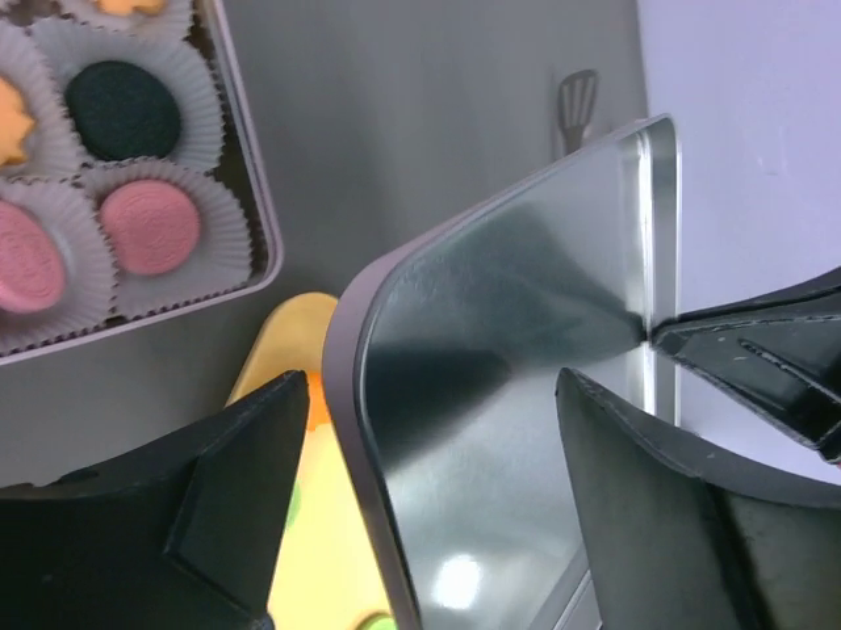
Prompt: How far off are the gripper fingertips from the black cookie seen at (126,117)? Give it in millimetres.
Response: about 191 mm

Prompt: The gripper must shift which way to line up with the pink cookie seen at (150,219), left or right?
Response: left

Prompt: What forward advance puts the fingertips level with the pink cookie seen at (150,219)? Give it in millimetres.
Response: about 100 mm

Prompt: hmm, the orange cookie seen at (24,125)... left of my hand or right?
Response: left

